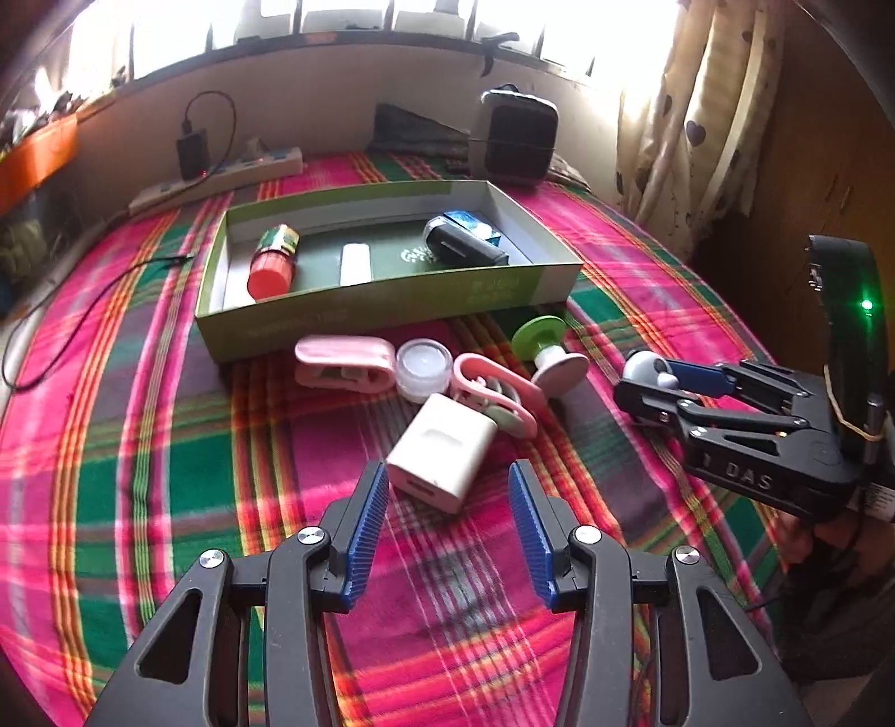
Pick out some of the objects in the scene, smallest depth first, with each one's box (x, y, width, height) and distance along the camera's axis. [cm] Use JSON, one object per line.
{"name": "white power adapter", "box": [386, 394, 111, 120], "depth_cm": 12.7}
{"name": "pink plastic clip", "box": [295, 335, 100, 59], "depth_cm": 15.0}
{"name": "pink plastic clip", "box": [450, 353, 98, 86], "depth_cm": 15.9}
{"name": "small clear round container", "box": [395, 339, 58, 65], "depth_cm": 15.9}
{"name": "green cardboard box lid", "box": [195, 180, 387, 183], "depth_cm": 17.4}
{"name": "green and pink suction holder", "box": [511, 316, 78, 82], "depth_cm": 17.8}
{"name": "white rectangular plastic piece", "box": [340, 243, 32, 44], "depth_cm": 21.2}
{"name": "blue small box", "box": [444, 210, 57, 37], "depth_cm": 25.6}
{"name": "white power strip", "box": [128, 147, 176, 71], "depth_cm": 32.3}
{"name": "black speaker", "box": [469, 89, 90, 97], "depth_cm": 35.0}

